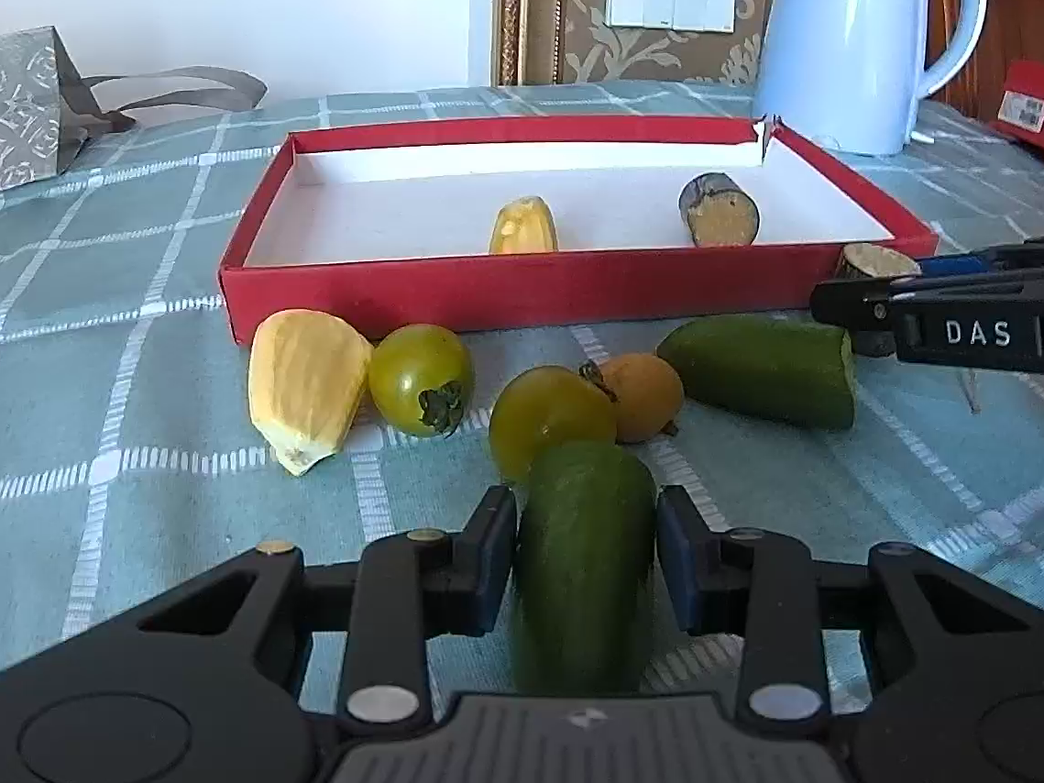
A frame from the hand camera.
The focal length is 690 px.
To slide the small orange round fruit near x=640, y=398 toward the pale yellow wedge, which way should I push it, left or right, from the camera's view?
Left.

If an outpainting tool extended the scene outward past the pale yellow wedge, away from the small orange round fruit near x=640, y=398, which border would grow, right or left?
Left.

